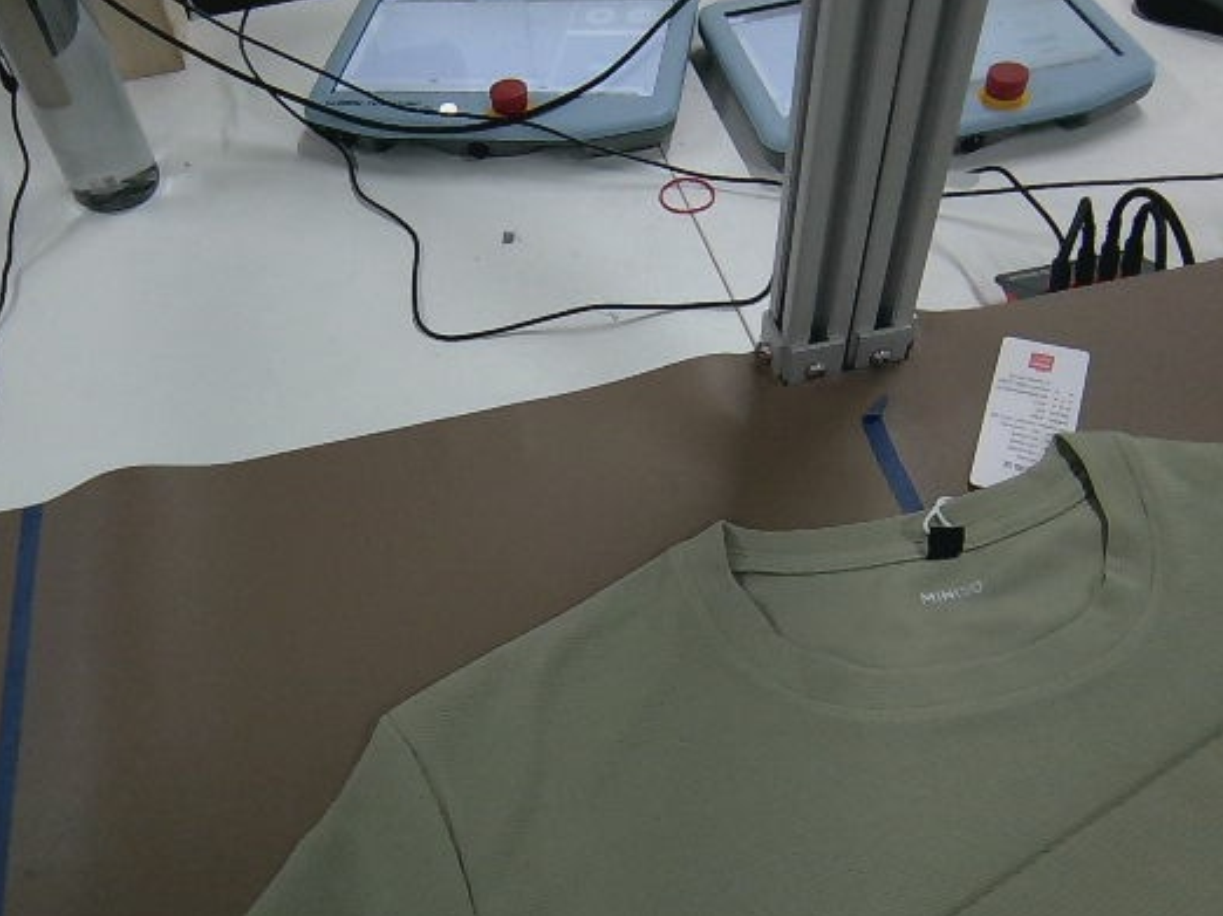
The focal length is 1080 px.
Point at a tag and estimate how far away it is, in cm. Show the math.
Pixel: (1041, 378)
Endpoints: (988, 408), (1072, 429)
Apparent size = √((1072 − 988)² + (429 − 408)²) = 87 px
True size ≈ 3.8 cm
Distance = focal length × true size / apparent size = 1080 × 3.8 / 87 = 47.2 cm
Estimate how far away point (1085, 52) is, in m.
0.818
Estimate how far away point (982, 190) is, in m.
0.772
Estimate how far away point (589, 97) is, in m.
0.836
